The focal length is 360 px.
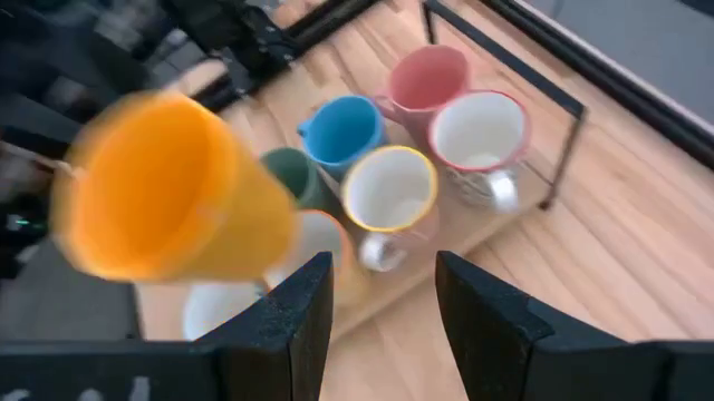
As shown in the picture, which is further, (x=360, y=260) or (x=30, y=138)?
(x=360, y=260)

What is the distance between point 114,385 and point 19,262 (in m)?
2.52

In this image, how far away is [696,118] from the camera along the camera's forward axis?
1.278 ft

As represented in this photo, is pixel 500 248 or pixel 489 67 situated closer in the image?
pixel 500 248

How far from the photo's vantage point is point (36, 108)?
8.32 inches

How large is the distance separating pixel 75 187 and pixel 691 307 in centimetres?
49.1

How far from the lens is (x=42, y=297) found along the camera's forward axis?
1.65 meters

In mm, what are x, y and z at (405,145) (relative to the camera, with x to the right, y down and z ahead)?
(65, -75, 468)

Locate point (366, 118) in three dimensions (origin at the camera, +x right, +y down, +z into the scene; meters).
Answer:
(0.013, -0.097, 0.414)

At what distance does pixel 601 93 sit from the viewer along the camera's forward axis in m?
0.45

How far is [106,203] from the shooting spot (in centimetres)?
18.2

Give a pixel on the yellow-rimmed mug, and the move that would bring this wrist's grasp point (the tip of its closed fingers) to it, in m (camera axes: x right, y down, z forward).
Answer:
(389, 191), offset (0.024, -0.031, 0.256)

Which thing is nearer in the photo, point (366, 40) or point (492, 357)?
point (492, 357)

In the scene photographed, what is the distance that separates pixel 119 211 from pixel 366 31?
0.58 metres

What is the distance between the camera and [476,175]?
0.31 metres

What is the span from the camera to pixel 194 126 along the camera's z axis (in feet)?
0.60

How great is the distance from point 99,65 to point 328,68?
1.532 feet

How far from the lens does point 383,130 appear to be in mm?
382
